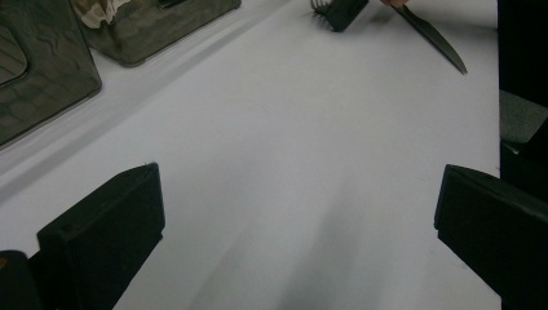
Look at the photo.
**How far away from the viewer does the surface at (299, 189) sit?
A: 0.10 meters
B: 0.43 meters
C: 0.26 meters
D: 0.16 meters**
D

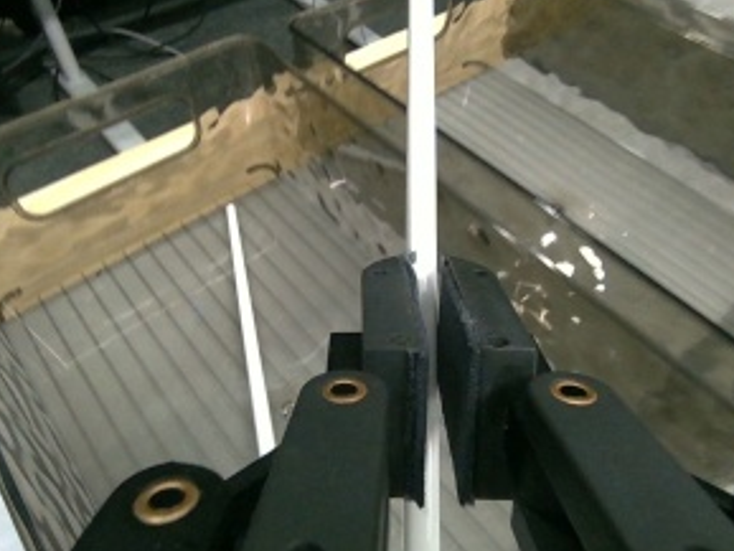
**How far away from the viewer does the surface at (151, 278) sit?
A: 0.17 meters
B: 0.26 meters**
B

